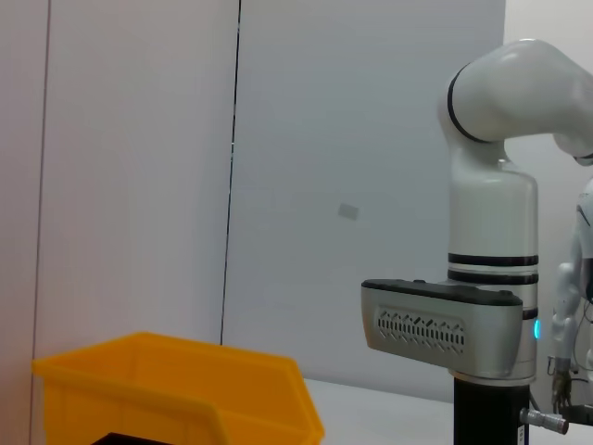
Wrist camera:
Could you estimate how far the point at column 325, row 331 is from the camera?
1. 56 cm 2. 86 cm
2

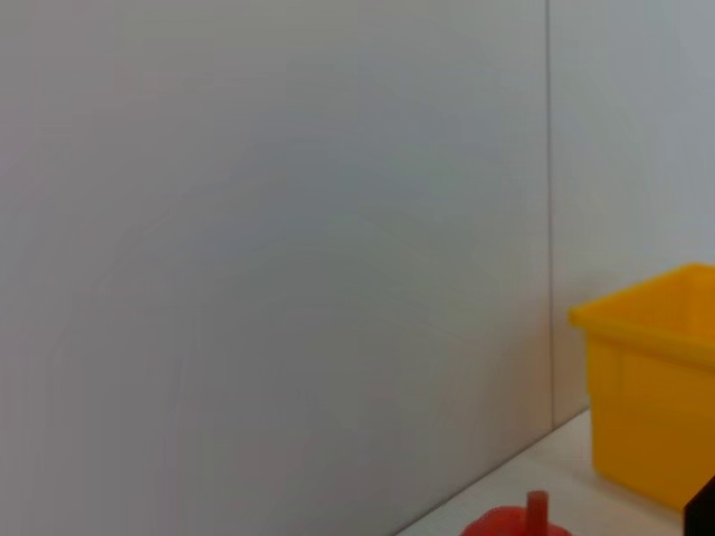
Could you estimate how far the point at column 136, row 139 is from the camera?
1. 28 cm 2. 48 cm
1

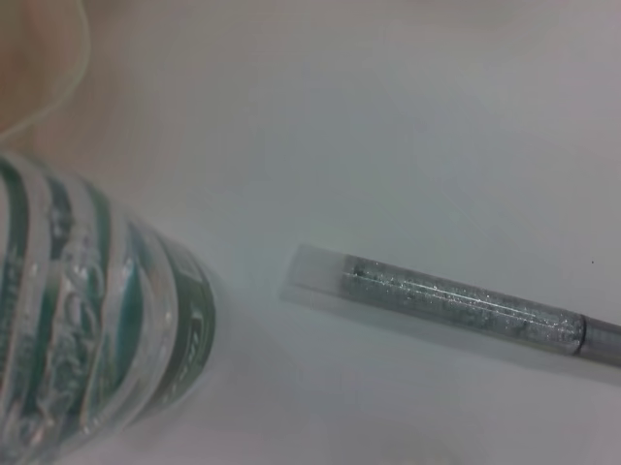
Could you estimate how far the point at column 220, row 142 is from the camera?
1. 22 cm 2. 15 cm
1

